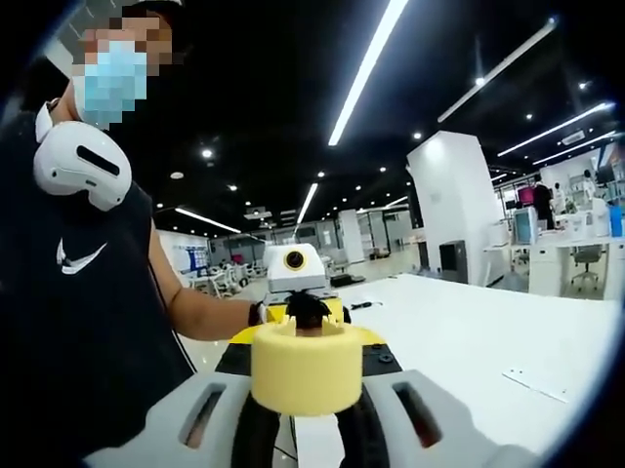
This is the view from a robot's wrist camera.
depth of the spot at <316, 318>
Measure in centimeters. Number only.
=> 24.5
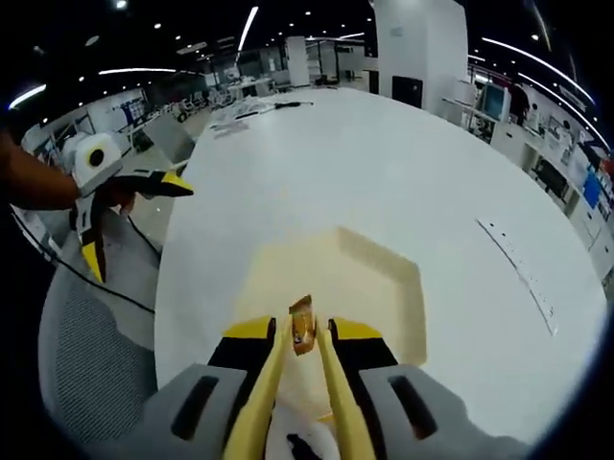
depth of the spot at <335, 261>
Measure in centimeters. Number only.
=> 26.0
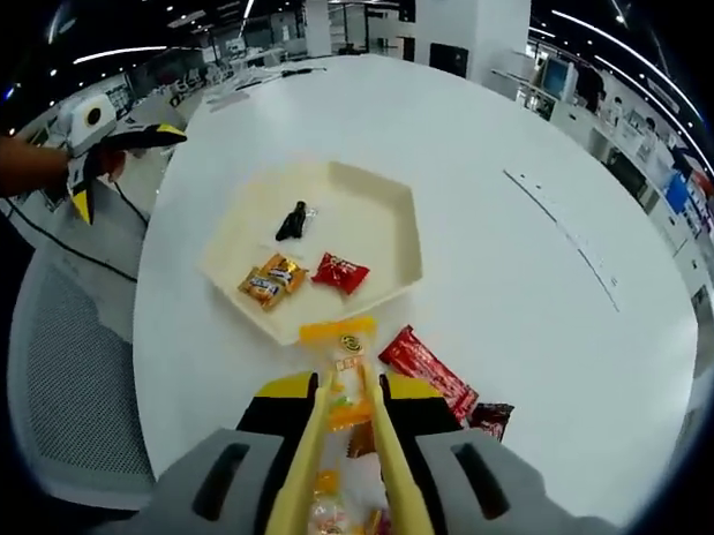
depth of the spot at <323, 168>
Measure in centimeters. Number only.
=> 28.3
